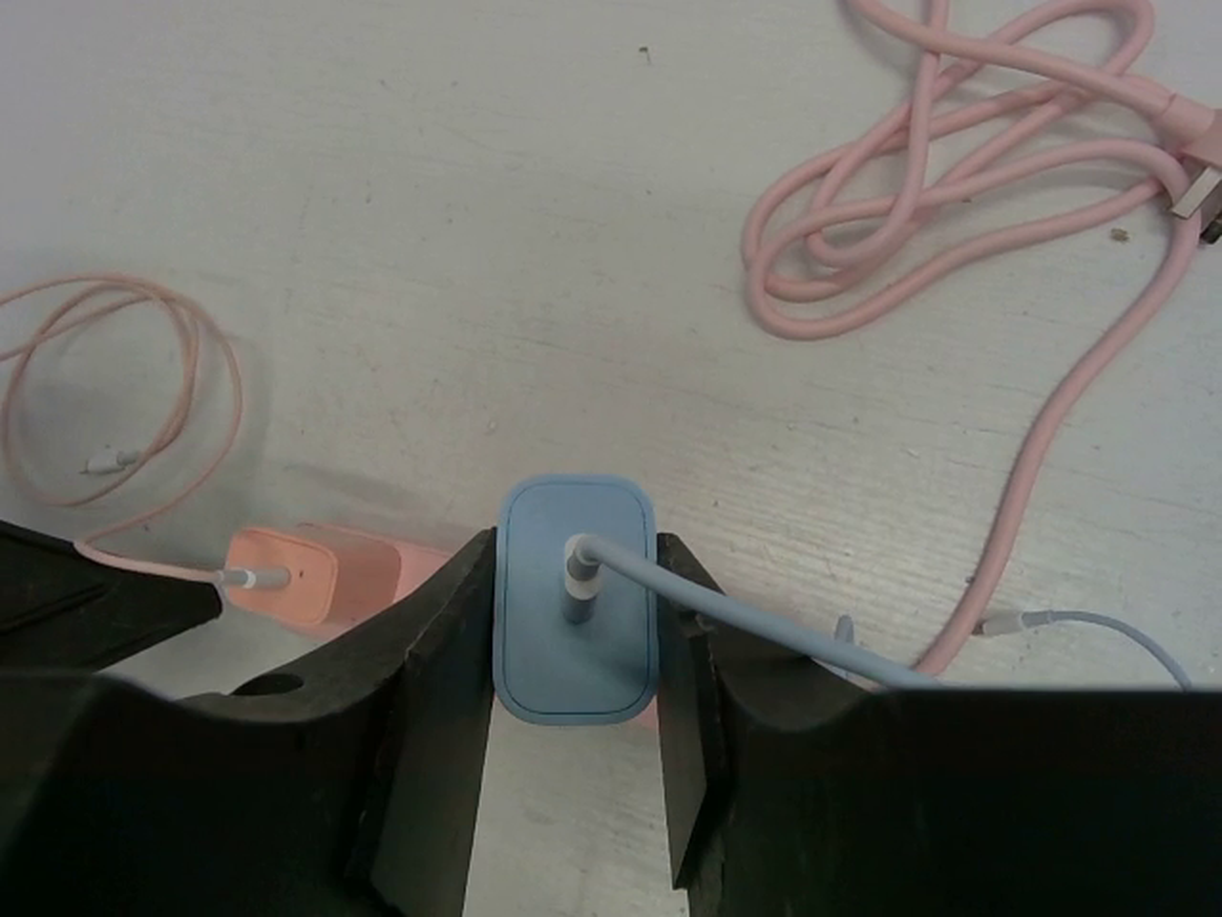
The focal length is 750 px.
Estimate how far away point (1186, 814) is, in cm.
3.1
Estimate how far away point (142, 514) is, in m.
0.34
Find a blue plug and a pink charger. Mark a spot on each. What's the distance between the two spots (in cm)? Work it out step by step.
Blue plug: pixel (577, 631), depth ≈ 12.1 cm
Pink charger: pixel (306, 574), depth ≈ 24.2 cm
Offset across the image ≈ 9.4 cm
Depth offset = 24.2 - 12.1 = 12.1 cm
Total distance = sqrt(offset across the image^2 + depth offset^2) = sqrt(9.4^2 + 12.1^2) = 15.3 cm
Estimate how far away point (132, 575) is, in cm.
25.3
